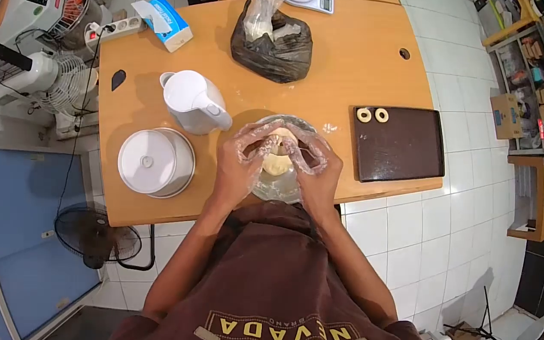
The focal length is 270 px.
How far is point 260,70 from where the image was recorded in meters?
0.770

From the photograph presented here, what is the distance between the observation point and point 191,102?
0.561m

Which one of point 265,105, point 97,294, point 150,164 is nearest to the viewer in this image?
point 150,164

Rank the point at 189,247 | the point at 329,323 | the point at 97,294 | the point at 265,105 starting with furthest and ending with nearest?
the point at 97,294 → the point at 265,105 → the point at 189,247 → the point at 329,323

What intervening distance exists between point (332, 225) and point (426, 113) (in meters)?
0.699

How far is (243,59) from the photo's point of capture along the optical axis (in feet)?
2.465

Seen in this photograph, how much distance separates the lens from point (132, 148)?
62.3 cm

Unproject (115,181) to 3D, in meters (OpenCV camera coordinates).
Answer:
(-0.482, 0.032, 0.716)

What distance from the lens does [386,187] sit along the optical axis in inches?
31.66

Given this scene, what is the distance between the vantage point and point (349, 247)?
401 millimetres

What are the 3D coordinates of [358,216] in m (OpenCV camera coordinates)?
(0.544, 0.279, 1.566)

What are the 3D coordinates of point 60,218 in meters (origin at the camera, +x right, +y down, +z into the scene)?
(-1.071, 0.238, 1.016)

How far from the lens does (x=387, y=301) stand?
38.7 cm

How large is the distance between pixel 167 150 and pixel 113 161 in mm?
255

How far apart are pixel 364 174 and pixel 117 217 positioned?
795mm

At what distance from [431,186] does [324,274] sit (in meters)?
0.688

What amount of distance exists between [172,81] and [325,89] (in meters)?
0.470

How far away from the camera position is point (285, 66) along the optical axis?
72.2 centimetres

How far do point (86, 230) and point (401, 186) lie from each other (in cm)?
143.4

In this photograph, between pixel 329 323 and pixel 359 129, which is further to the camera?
pixel 359 129

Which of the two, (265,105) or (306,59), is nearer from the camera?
(306,59)

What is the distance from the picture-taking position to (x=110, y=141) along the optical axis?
73.6 cm
